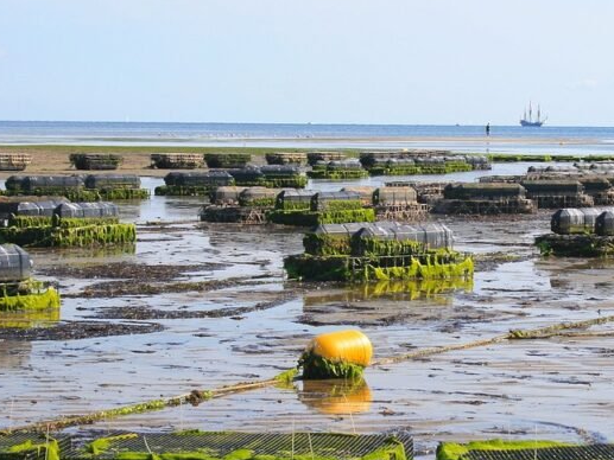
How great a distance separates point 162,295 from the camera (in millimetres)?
35840

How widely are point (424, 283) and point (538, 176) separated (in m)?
41.9

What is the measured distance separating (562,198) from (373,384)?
4659cm

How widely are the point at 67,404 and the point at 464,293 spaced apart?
15.5m

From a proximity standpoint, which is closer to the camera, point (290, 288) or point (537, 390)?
point (537, 390)

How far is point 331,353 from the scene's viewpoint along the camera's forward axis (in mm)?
23759

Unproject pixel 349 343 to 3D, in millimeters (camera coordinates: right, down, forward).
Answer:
(745, 1978, 24047)

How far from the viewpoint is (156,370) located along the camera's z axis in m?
25.2

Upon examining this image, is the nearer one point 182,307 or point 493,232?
point 182,307

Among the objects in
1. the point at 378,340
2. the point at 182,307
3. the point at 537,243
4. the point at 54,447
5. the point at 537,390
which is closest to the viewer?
the point at 54,447

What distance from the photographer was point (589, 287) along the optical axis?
3668 cm

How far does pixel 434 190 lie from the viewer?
7074 centimetres

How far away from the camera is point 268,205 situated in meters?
61.7

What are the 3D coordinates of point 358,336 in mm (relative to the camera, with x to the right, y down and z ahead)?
(905, 1886, 24458)

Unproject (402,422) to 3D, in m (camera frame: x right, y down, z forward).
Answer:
(1.41, 2.87, 20.40)

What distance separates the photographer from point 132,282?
3860cm

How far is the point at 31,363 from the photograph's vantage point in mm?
26115

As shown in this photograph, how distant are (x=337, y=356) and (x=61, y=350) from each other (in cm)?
649

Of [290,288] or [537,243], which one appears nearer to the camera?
[290,288]

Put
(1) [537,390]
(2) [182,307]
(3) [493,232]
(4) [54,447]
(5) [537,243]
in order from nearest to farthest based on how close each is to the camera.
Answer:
(4) [54,447]
(1) [537,390]
(2) [182,307]
(5) [537,243]
(3) [493,232]

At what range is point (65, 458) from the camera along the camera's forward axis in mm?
16870

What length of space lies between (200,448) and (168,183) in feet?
213

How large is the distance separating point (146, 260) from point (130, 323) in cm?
1361
